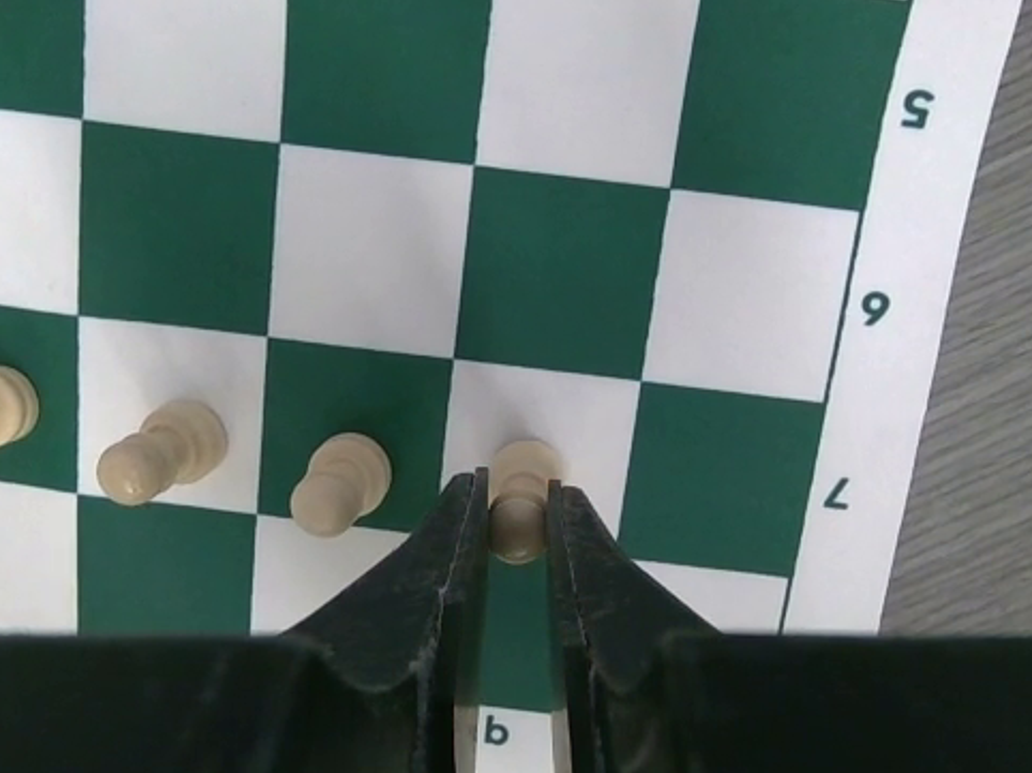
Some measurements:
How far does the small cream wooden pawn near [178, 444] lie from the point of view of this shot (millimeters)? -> 154 millimeters
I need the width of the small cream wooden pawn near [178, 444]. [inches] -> 0.5 inches
